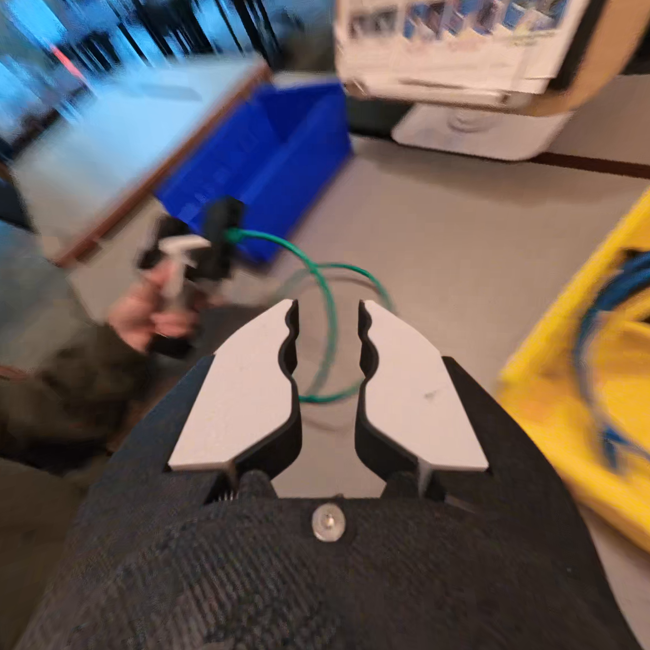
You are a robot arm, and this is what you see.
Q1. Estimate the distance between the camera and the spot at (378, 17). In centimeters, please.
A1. 34.3

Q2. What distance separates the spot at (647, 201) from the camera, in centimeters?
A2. 19.0

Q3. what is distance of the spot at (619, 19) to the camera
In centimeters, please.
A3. 22.0

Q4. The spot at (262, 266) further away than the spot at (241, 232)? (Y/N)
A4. Y

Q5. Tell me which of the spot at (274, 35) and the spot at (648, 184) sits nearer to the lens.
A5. spot at (648, 184)

